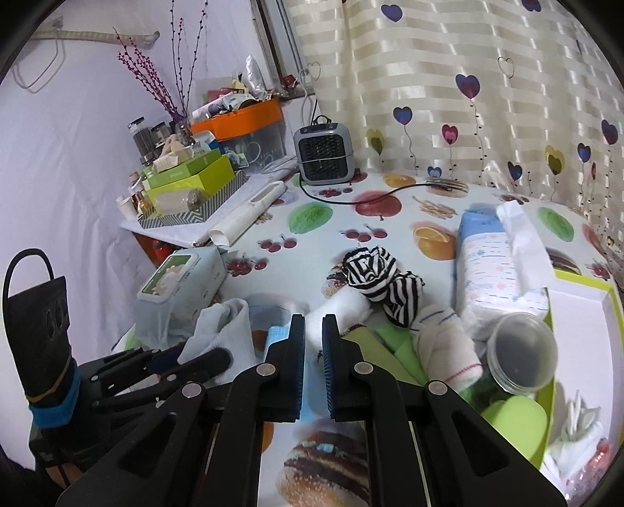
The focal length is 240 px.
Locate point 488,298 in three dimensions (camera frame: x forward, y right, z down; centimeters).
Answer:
(15.4, 14.5, 3.0)

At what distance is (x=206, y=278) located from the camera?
11.91 inches

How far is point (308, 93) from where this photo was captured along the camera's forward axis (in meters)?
0.597

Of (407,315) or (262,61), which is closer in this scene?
(407,315)

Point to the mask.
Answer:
[278, 334]

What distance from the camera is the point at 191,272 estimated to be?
0.283 metres

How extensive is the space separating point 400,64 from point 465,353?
575 millimetres

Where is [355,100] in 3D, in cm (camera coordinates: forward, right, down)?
(49.5, 11.4, -40.2)

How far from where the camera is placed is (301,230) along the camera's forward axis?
0.397 metres

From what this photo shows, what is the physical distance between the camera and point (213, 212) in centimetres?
55.4

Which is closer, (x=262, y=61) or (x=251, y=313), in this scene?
(x=251, y=313)

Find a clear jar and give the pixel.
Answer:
[523, 351]

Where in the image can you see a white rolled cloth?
(339, 312)

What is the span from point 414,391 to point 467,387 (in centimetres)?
15.6

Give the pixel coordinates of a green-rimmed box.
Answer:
[581,312]

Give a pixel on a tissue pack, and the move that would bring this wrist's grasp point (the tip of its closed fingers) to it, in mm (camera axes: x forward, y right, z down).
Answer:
[488, 254], offset (51, 166, -44)

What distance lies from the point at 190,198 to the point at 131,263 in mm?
714

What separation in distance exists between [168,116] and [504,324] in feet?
4.295

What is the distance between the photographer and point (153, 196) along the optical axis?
1.988ft

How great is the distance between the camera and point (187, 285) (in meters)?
0.269

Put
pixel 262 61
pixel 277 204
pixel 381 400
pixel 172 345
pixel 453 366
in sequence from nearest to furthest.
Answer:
pixel 381 400 < pixel 453 366 < pixel 172 345 < pixel 277 204 < pixel 262 61

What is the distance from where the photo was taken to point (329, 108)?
506mm

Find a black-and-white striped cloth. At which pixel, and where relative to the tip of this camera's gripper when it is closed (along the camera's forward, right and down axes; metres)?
(374, 273), offset (0.116, 0.066, -0.024)
